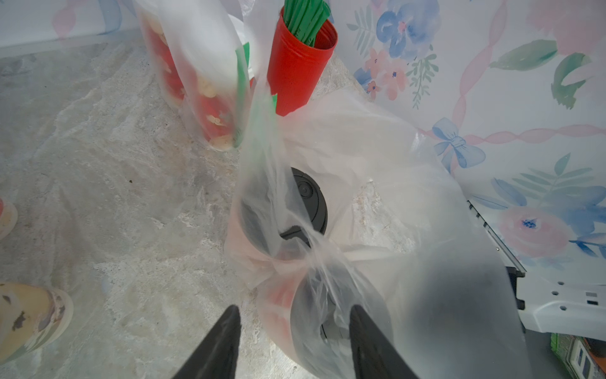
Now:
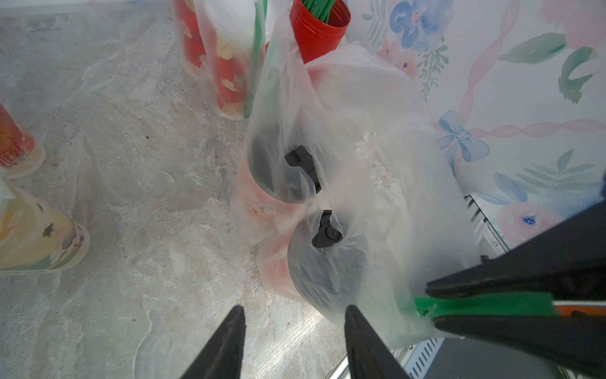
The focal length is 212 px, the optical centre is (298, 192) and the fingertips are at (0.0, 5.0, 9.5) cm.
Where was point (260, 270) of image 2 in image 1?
[261, 314]
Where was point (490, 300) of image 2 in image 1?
out of view
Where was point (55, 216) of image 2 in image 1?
[27, 298]
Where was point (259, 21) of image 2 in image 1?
[241, 65]
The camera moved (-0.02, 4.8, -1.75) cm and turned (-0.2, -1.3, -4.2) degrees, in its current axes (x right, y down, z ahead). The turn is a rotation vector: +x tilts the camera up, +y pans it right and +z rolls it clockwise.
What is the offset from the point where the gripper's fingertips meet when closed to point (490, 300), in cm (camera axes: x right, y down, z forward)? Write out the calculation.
Match in image 1: out of view, so can't triangulate
Estimated depth ≈ 9.6 cm
Right of the camera ≈ 8.7 cm
Down from the camera ≈ 4.6 cm
Offset = (right, down, depth) - fingertips = (8.7, 4.6, 9.6) - (0.0, 5.0, 9.5) = (8.7, -0.4, 0.1) cm
Between the fingers? no
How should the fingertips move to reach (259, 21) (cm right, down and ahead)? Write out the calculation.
Match in image 1: (241, 65)
Lens distortion: small, but non-square pixels can throw off triangulation
Estimated depth ≈ 21.1 cm
Right of the camera ≈ -3.9 cm
Down from the camera ≈ -16.0 cm
Offset = (right, down, depth) - fingertips = (-3.9, -16.0, 21.1) - (0.0, 5.0, 9.5) = (-3.9, -21.0, 11.6) cm
Between the fingers? no
